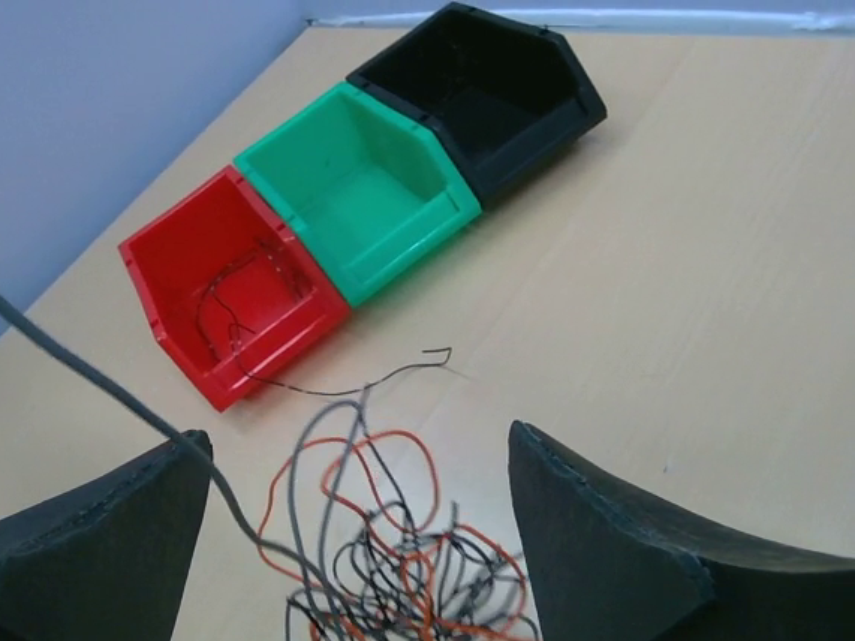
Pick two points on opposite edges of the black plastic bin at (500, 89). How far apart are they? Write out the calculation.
Physical size ~ 11.8 cm
Opposite edges: (433, 130), (558, 34)
Size in pixels = sqrt((558 - 433)**2 + (130 - 34)**2) = 158 px
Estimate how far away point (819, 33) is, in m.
0.439
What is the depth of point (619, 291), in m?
0.379
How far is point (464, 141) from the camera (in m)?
0.522
